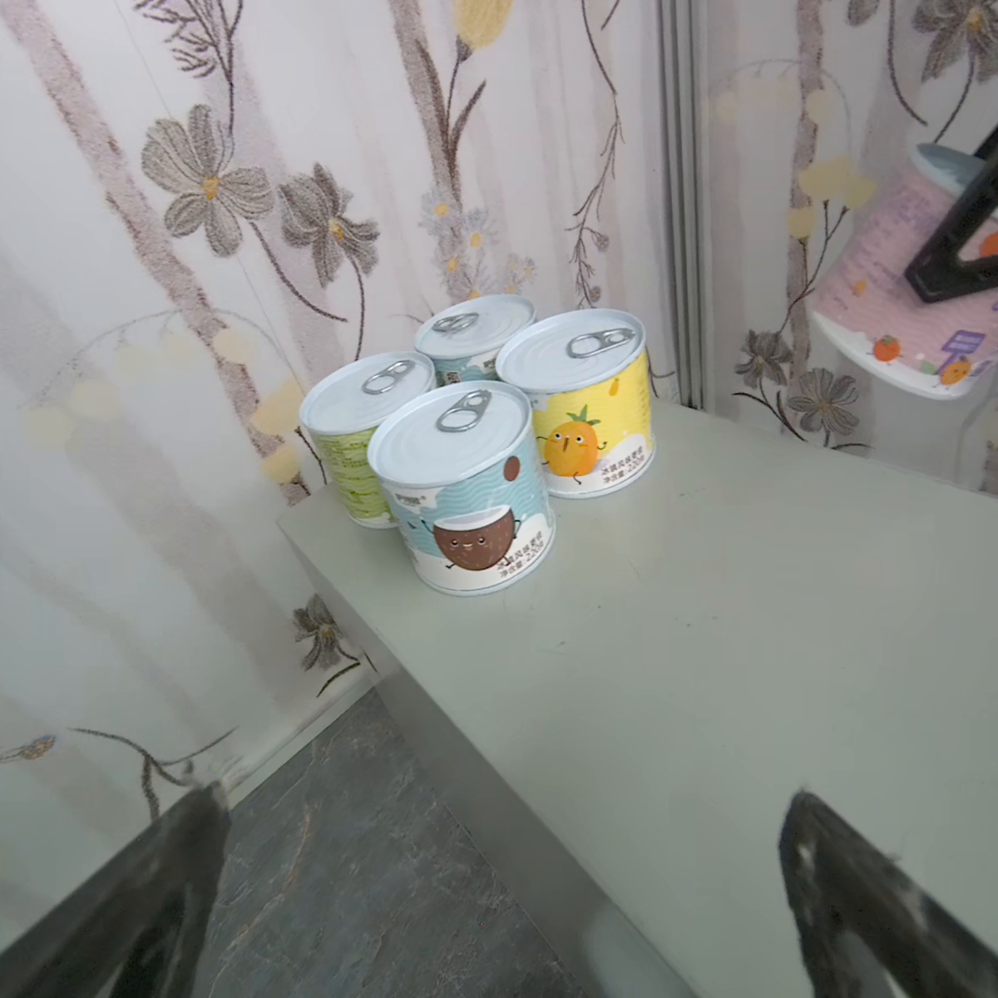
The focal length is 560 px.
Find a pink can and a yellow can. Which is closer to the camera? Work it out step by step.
Pink can: pixel (928, 348), depth: about 21.3 cm
Yellow can: pixel (579, 358), depth: about 27.0 cm
Compare the depths: 21.3 < 27.0
Answer: pink can
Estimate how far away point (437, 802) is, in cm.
54.9
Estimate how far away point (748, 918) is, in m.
0.146
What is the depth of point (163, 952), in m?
0.080
